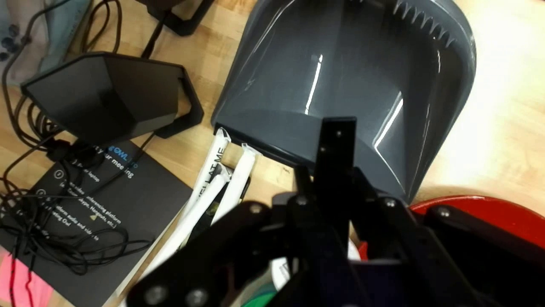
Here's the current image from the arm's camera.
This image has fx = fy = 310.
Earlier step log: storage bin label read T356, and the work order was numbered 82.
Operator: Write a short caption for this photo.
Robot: Robot gripper above a cluttered wooden surface
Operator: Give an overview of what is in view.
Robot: A black gripper reaches over a light wood surface where a dark grey dustpan lies near some white paper-wrapped sticks. To the left are black speaker-like devices, a tangle of black cables and a flat black item with printed text. Part of a red round object shows at the lower right.
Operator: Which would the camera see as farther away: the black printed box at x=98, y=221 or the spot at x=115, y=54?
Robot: the black printed box at x=98, y=221
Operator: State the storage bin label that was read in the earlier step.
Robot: T356
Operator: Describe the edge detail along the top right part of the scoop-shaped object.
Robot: It has a row of small comb-like teeth.
